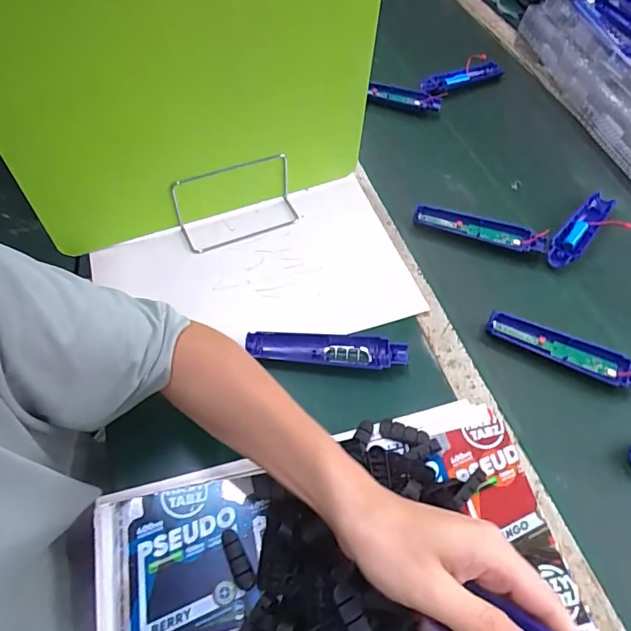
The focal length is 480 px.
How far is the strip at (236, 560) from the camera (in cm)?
39.6
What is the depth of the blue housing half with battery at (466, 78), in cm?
83.6
